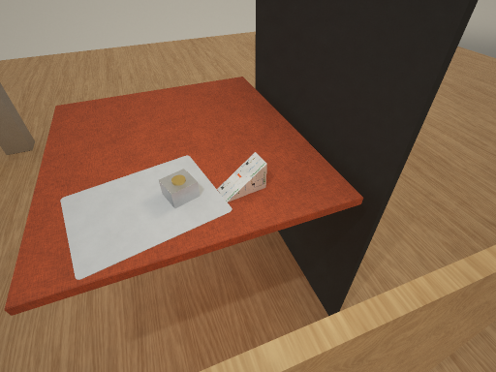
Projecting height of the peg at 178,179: 0.6cm
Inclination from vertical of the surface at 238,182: 56°
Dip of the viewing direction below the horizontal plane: 42°
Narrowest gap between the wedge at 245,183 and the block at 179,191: 5.0cm
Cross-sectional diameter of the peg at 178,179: 3.5cm
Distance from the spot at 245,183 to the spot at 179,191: 16.5cm
